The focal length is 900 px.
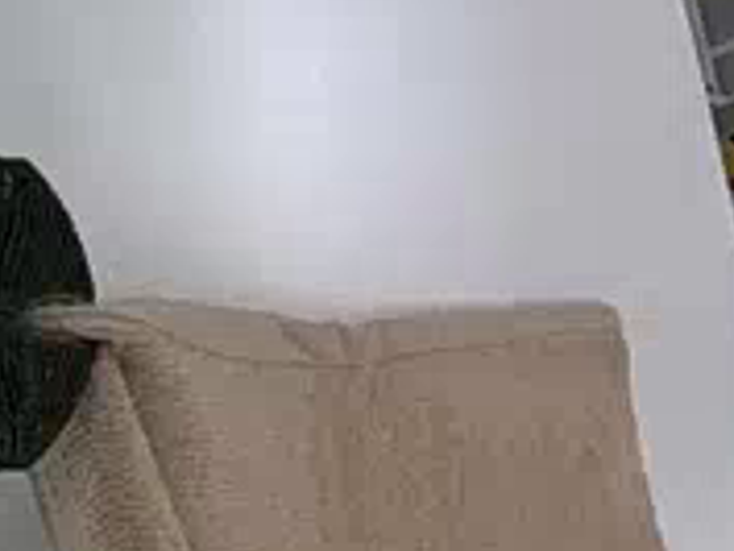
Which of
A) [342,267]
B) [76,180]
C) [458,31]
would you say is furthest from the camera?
[458,31]

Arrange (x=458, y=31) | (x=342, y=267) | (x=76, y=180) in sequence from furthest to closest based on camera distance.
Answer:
(x=458, y=31)
(x=342, y=267)
(x=76, y=180)

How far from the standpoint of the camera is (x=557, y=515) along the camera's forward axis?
391mm

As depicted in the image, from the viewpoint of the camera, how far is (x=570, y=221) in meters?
0.443

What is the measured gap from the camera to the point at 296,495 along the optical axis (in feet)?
1.022

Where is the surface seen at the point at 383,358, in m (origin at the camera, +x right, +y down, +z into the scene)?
(0.007, 0.033, 0.350)

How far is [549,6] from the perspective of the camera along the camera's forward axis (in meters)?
0.474

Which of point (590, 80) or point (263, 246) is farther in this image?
point (590, 80)

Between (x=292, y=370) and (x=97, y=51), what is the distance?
5.09 inches

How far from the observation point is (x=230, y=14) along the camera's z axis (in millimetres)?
350

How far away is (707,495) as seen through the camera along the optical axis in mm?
462

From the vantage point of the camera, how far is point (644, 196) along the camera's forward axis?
487mm

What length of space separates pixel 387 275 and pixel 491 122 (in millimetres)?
106

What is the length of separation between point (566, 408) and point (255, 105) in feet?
0.640

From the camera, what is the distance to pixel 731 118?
213.7 cm

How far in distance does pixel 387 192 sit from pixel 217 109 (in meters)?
0.080

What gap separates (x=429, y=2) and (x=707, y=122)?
0.221m

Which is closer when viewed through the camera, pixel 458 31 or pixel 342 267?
pixel 342 267

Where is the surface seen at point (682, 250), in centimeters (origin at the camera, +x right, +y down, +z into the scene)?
(17.6, -1.4, 49.8)

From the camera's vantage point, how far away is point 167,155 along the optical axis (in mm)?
318

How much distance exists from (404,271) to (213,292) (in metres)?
0.088

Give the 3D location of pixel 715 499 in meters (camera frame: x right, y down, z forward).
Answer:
(0.185, 0.119, 0.466)

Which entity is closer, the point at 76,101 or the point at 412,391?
the point at 76,101
